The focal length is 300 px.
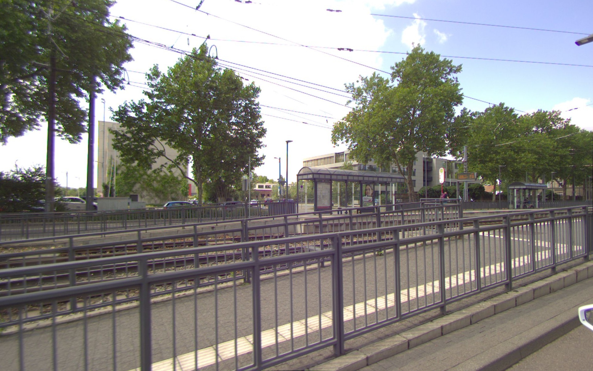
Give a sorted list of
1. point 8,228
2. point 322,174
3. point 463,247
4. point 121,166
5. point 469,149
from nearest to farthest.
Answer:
point 463,247 → point 8,228 → point 322,174 → point 469,149 → point 121,166

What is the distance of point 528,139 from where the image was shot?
4793 cm

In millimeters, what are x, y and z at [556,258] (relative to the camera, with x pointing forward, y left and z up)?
(4880, -4137, -1095)

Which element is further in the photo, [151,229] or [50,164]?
[50,164]

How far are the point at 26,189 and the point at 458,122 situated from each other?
3877 cm

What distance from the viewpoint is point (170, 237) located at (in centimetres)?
1087

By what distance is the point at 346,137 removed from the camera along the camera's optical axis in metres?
40.8

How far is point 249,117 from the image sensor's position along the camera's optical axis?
25.0m

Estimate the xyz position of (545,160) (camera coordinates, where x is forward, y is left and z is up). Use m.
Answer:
(55.51, -45.05, 4.82)

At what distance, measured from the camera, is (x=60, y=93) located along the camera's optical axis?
23043mm

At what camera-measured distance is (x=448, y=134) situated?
35.8m

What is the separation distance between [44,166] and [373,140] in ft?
96.5

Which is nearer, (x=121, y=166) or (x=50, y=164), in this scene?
(x=50, y=164)

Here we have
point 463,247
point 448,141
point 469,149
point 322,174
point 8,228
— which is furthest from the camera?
point 469,149

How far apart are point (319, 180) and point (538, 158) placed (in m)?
45.6

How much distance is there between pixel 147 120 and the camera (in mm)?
26613

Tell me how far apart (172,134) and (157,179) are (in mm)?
39818

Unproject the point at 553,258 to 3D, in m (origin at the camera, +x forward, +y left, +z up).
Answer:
(4.86, -4.07, -1.08)

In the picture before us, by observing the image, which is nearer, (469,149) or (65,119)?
(65,119)

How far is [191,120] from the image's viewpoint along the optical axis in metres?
28.4

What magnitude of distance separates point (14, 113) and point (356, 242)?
93.6 feet

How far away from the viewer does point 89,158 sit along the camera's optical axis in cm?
2122

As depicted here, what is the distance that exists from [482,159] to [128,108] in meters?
50.7
